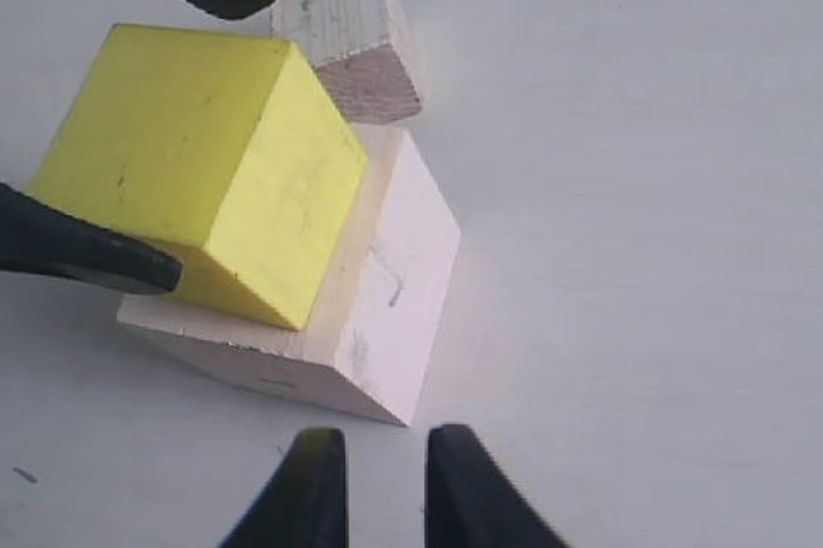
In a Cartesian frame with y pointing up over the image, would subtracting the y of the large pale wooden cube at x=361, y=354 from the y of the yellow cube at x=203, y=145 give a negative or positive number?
positive
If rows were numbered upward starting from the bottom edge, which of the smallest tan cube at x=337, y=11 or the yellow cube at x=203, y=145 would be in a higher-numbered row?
the smallest tan cube
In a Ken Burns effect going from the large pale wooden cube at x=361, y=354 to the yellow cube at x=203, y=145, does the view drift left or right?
left
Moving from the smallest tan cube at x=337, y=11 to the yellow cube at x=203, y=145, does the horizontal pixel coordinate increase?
no
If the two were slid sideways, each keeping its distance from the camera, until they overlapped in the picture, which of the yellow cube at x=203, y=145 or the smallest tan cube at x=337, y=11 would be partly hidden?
the smallest tan cube
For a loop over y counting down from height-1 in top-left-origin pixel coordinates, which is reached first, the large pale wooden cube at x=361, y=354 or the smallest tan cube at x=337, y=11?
the large pale wooden cube
